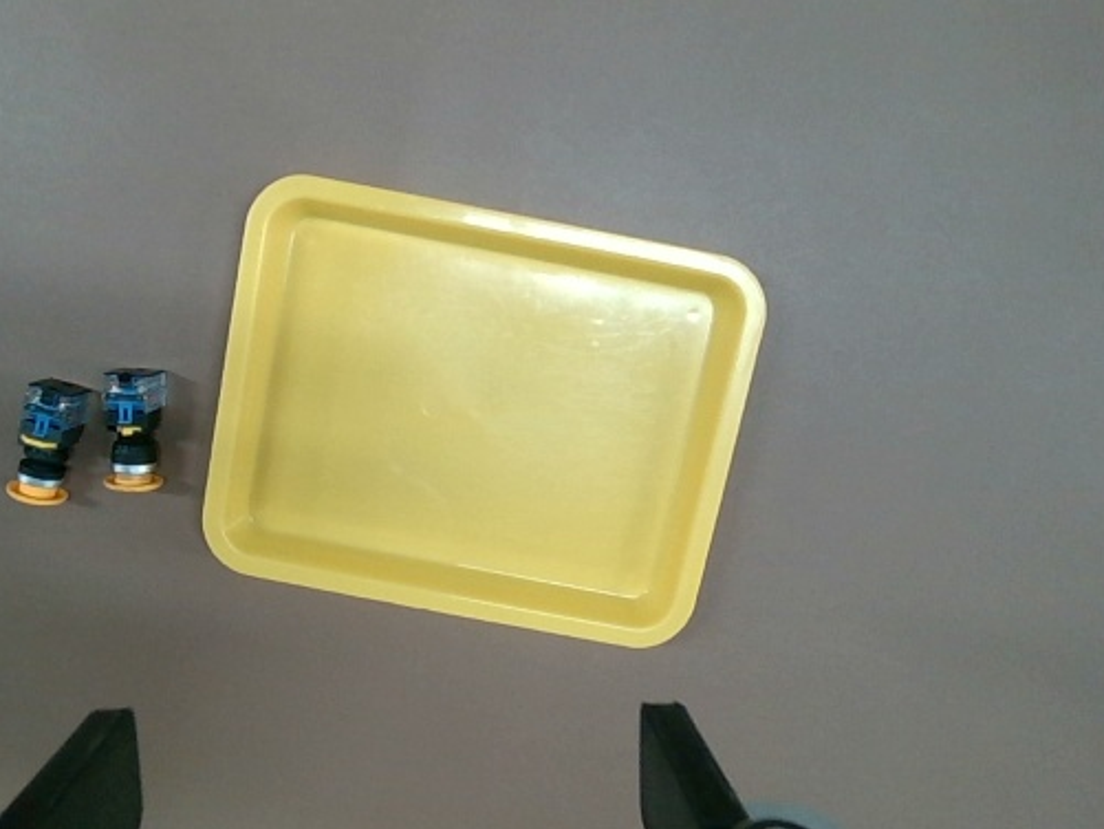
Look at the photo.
[request] is the empty yellow tray at pixel (463, 583) over 700 mm wide
[reply] No.
[request] How much distance separates the camera from the yellow-capped buttons at pixel (135, 428)?
[reply] 550 mm.
[request] What depth does the camera see the empty yellow tray at pixel (463, 583) at?
[reply] 583 mm.
